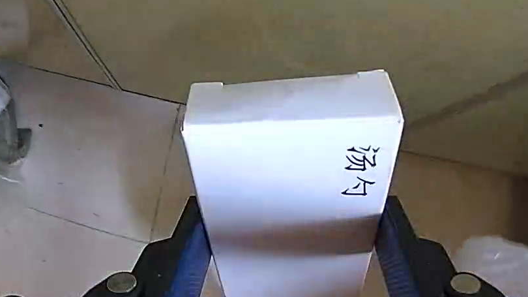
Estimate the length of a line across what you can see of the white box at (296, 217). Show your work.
True size ≈ 4.8 cm
Edges: (205, 224), (381, 212)
Size in the image = √((381 - 205)² + (224 - 212)²) = 176 px
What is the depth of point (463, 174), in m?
0.574
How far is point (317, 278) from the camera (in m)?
0.121
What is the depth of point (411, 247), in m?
0.094
